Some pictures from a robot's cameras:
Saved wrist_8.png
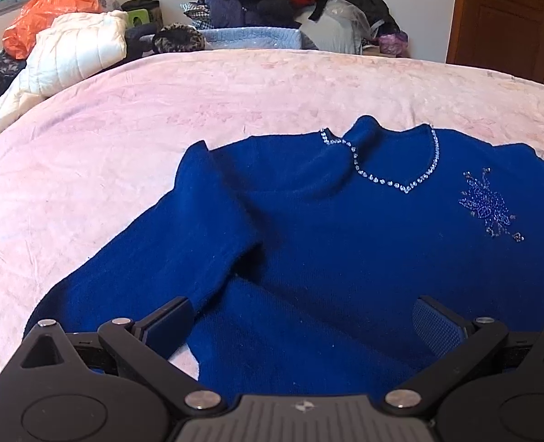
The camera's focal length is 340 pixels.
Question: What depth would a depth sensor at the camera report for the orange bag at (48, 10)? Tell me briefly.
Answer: That's 745 mm.

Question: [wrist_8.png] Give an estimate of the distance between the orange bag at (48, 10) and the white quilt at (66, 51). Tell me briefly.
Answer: About 332 mm apart.

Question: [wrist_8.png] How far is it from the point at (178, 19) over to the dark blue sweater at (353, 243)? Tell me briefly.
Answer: Estimated: 2794 mm.

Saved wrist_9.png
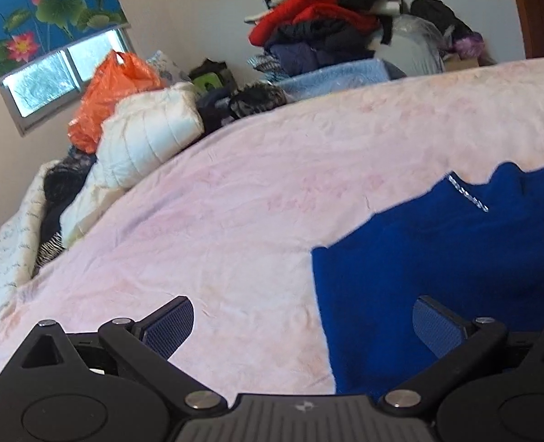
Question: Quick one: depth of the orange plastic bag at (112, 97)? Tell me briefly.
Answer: It's about 925 mm away.

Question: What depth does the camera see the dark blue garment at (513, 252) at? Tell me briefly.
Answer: About 190 mm from the camera.

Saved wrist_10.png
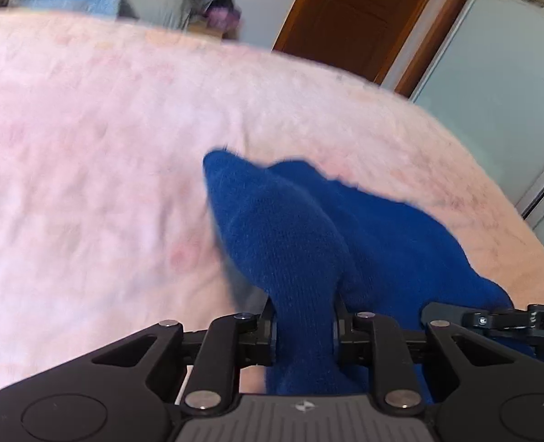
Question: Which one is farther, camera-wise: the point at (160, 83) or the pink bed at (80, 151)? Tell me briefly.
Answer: The point at (160, 83) is further away.

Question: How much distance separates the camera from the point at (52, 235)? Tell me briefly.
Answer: 183 mm or so.

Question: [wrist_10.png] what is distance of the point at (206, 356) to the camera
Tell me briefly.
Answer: About 78 mm from the camera.

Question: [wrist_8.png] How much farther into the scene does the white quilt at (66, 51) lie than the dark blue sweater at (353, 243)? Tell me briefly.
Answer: It's 388 mm deeper.

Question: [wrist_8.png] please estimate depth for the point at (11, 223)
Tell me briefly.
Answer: I'd estimate 303 mm.

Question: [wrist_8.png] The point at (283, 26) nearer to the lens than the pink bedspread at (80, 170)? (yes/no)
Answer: no

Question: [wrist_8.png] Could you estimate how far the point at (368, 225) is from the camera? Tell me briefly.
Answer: Its depth is about 279 mm.

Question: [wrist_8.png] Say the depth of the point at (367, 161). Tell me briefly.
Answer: Close to 353 mm.

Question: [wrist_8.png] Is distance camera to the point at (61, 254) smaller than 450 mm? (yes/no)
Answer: yes

